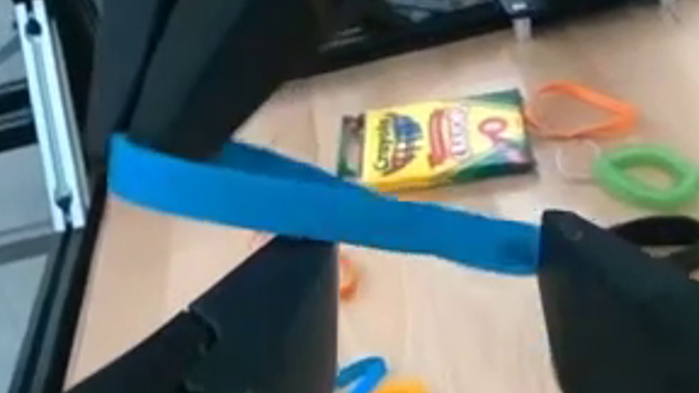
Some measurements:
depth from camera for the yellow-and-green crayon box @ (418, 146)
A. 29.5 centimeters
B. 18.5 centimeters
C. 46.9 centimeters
C
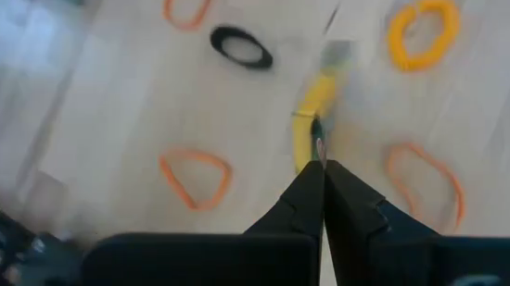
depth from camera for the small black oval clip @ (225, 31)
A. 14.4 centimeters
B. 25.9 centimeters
B
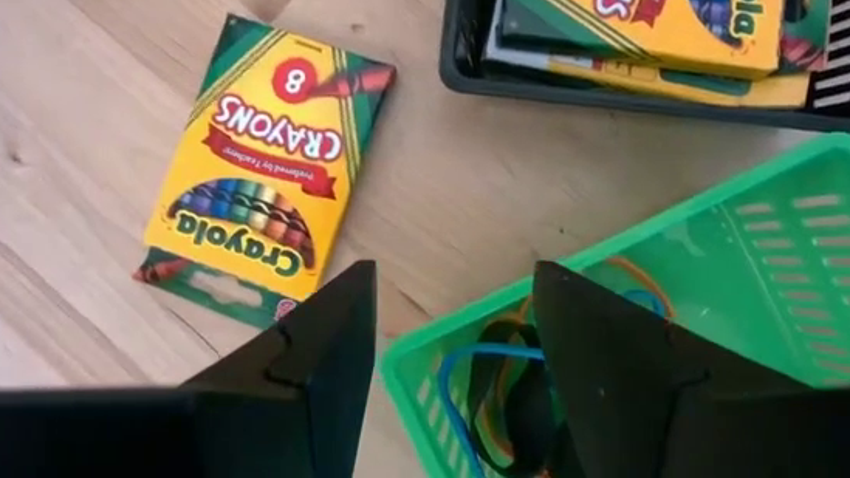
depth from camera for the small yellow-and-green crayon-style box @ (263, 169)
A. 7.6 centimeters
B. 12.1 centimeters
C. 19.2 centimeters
C
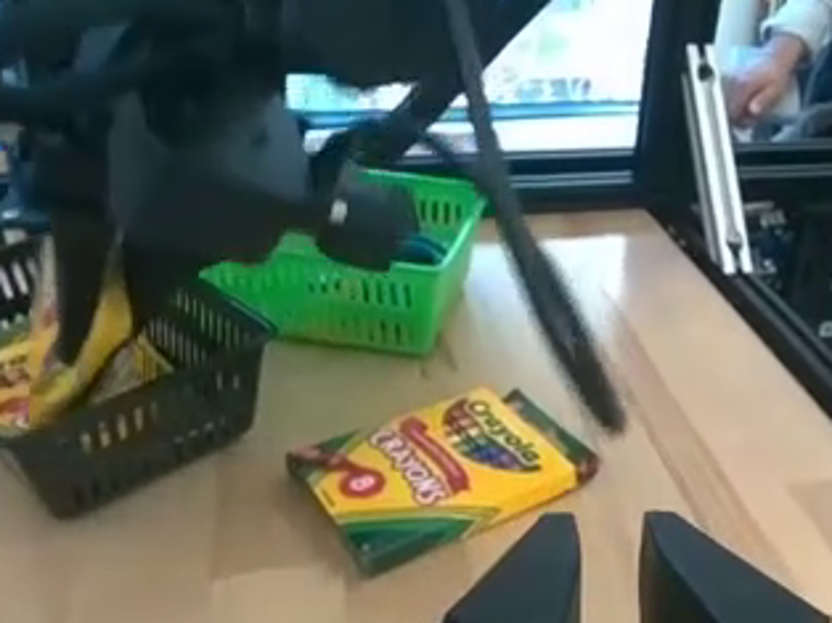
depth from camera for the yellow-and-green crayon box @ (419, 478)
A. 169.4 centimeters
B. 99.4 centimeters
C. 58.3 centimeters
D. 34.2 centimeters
D
